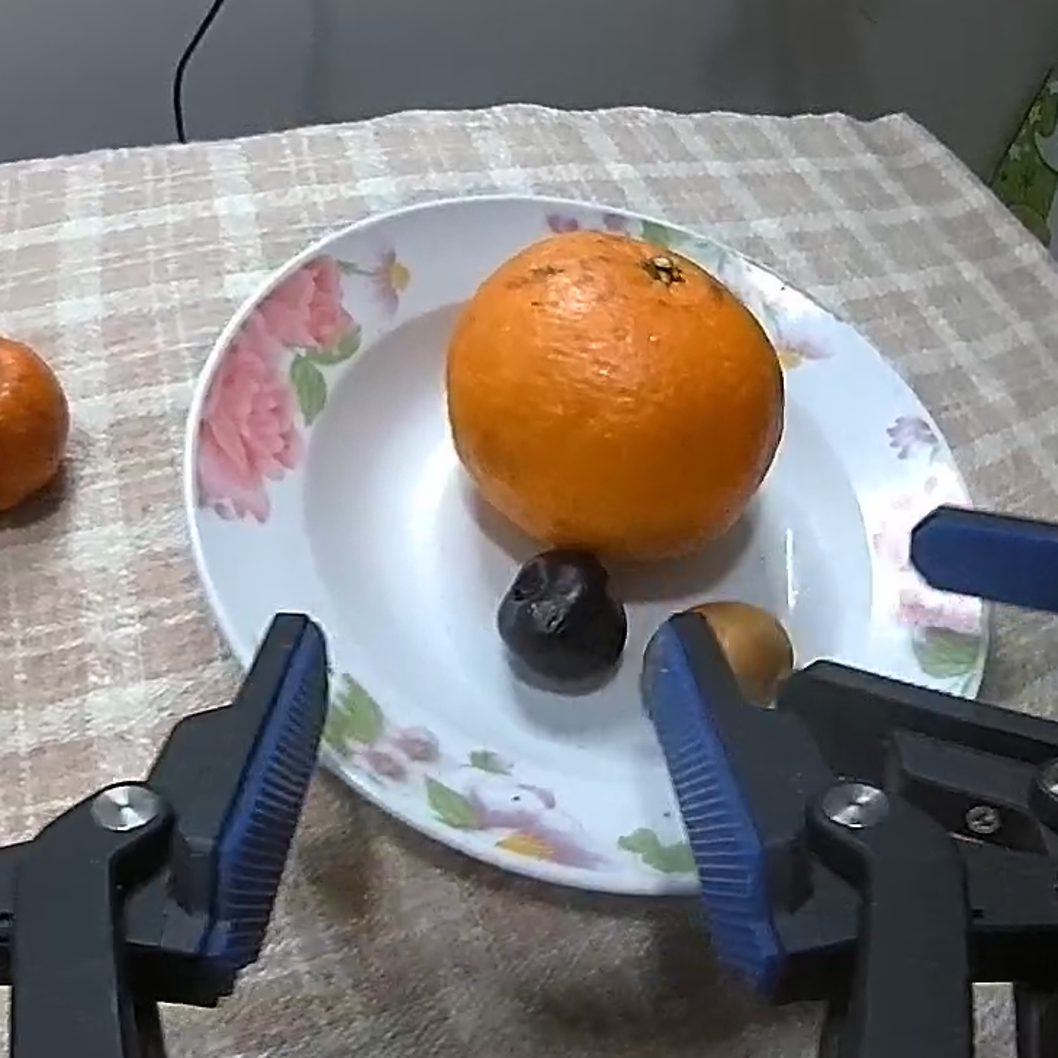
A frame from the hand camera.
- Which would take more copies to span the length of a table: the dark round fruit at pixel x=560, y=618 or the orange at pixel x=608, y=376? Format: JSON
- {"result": "the dark round fruit"}
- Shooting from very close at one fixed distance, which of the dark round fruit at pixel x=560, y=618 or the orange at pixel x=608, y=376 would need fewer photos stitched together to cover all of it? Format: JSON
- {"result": "the dark round fruit"}
